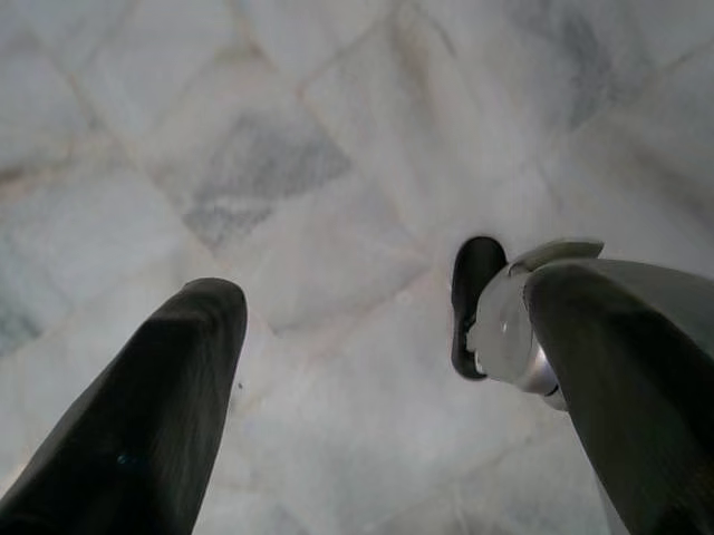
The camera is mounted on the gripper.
- Guess how far the spot at pixel x=68, y=276 is from the lens. (in m)
- About 0.689 m.
- Find the real distance, not the image one, between the spot at pixel x=68, y=276 and the spot at pixel x=11, y=280. (in m)
- About 0.095 m.
- If I'm looking through this camera, how far away is the spot at pixel x=11, y=280 in m?
- About 0.698 m.
- What depth does the camera see the spot at pixel x=205, y=62 at in m?
- About 0.630 m.
- Give me the depth of the spot at pixel x=144, y=287. (in m)
- About 0.680 m.
- What's the as-the-crow-flies distance from the spot at pixel x=372, y=455 to the spot at pixel x=143, y=185 in m?
- About 0.509 m.
